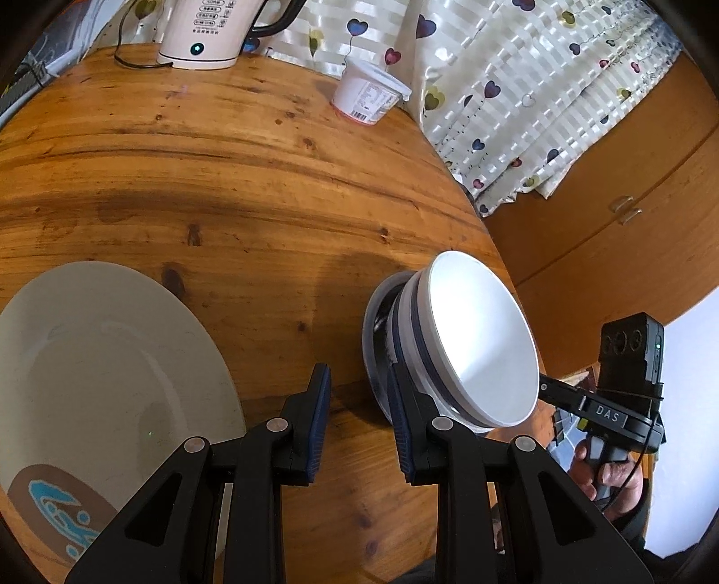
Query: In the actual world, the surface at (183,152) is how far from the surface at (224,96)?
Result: about 14.2 centimeters
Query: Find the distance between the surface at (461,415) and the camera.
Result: about 12.5 centimeters
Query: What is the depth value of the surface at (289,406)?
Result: about 9.1 centimeters
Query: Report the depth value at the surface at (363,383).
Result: about 17.9 centimeters
